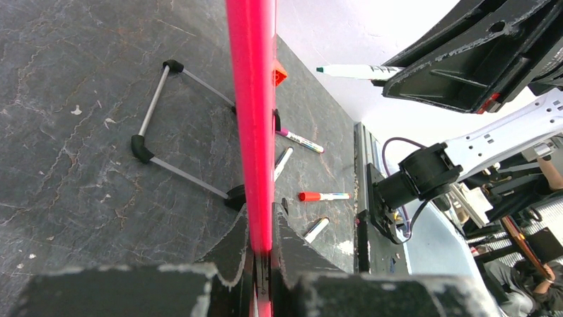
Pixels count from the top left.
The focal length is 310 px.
**Question:** From this vantage point, how far off is the white marker at (320,226)? Round it. Answer in a sentence.
**Answer:** Judging by eye, the white marker at (320,226) is 39 cm from the camera.

**Question:** What's the lateral misalignment of the white marker at (320,226) relative to the jaws? Round it. Answer in a sentence.
**Answer:** Laterally, the white marker at (320,226) lies away from the gripper tips by 7 cm right.

